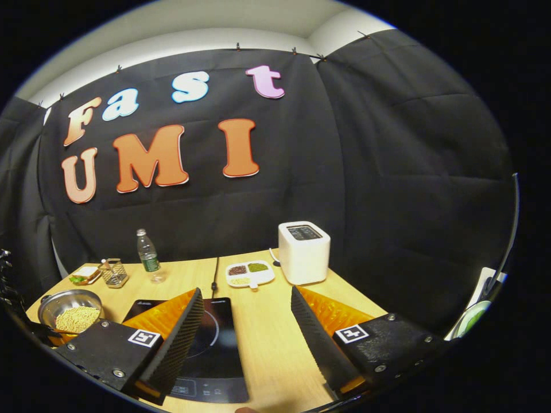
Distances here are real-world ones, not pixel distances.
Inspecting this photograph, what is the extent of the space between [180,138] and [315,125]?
694 mm

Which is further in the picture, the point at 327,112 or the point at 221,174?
the point at 327,112

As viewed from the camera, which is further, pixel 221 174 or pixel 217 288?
pixel 221 174

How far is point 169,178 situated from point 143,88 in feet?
2.08

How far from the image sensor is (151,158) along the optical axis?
2.190ft

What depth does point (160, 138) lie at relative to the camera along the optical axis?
670 millimetres

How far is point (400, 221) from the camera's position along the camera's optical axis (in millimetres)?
676

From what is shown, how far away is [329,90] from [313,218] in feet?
3.00

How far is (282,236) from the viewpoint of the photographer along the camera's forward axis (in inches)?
21.84

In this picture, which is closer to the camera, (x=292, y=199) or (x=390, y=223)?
(x=390, y=223)

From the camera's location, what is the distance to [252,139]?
81.4 centimetres

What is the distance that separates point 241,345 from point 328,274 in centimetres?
35.3

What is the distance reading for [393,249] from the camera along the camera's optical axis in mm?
699

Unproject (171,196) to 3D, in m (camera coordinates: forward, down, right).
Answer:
(0.727, -0.054, -0.462)

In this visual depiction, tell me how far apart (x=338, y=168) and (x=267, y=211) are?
0.48 meters

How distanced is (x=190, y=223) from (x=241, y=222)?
0.783 ft

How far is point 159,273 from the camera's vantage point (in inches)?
20.55

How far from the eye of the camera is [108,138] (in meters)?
0.56

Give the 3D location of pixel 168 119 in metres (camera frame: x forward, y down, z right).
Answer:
(0.671, -0.484, -0.484)

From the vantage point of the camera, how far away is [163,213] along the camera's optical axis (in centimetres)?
72.4

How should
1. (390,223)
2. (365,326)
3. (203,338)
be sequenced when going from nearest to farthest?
(365,326) → (203,338) → (390,223)

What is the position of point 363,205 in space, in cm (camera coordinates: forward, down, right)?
(86.7, -0.7, 45.4)

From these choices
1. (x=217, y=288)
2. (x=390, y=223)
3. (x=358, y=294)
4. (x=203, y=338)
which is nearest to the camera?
(x=203, y=338)
